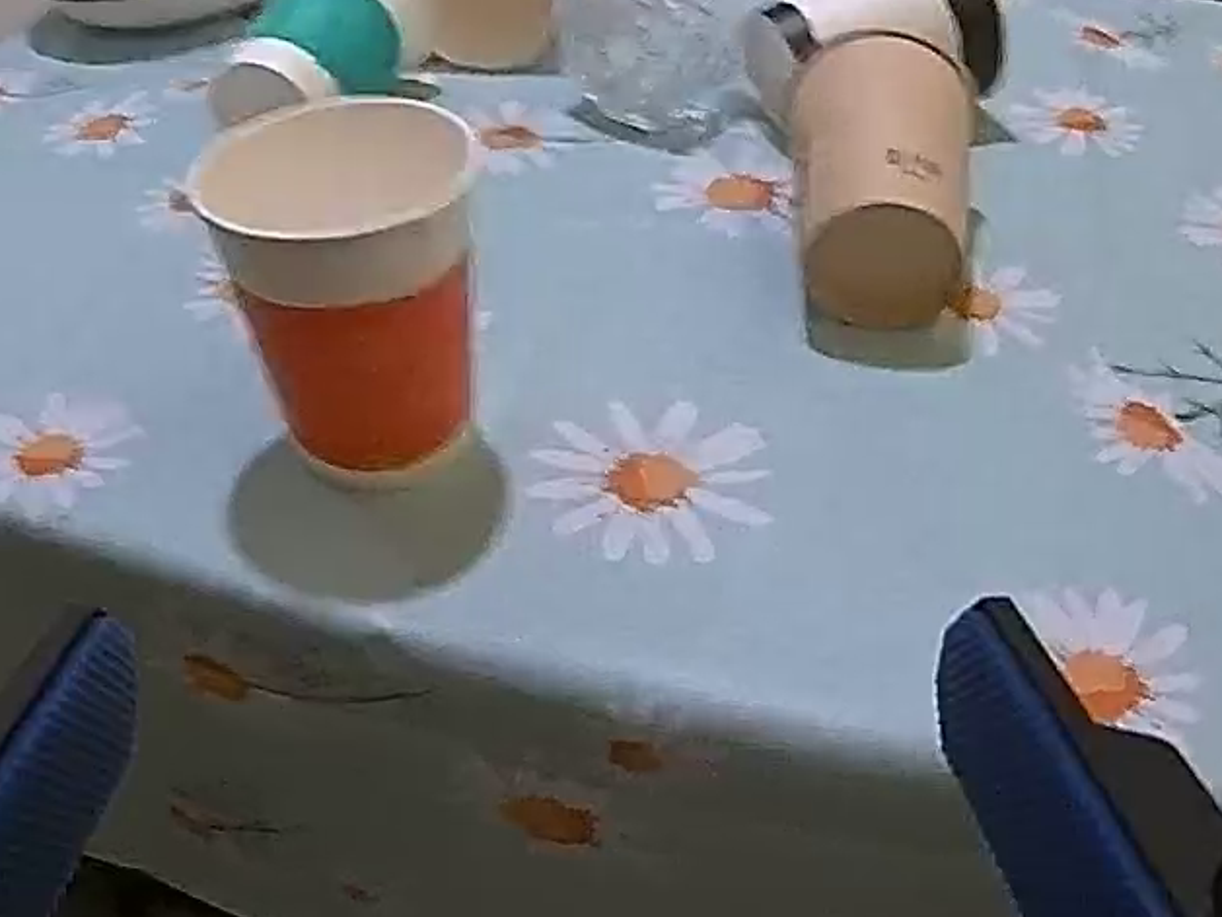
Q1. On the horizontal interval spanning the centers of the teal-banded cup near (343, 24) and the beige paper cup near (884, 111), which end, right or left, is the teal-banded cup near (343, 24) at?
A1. Left.

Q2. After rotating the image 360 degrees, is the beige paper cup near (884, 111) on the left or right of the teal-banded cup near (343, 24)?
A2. Right.

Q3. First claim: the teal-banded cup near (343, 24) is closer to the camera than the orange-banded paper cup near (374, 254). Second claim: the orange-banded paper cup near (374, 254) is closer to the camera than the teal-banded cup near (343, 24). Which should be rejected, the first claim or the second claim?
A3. The first claim.

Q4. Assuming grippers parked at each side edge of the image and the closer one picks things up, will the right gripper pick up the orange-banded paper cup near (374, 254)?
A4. No.

